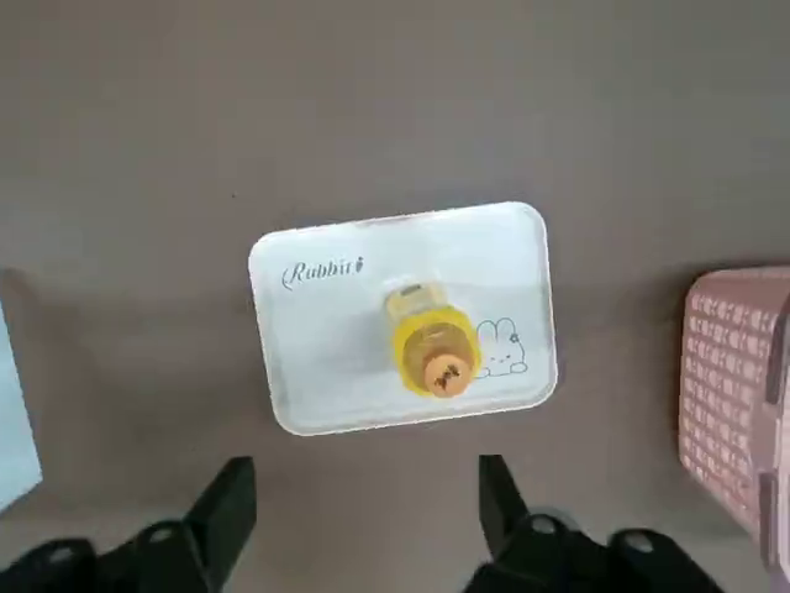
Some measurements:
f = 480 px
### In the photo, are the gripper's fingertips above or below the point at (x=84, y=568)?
above

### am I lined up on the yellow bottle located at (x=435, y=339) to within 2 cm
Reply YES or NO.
NO

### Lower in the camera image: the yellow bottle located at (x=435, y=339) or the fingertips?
the fingertips

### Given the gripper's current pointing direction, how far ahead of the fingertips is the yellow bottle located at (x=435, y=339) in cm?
16.2 cm

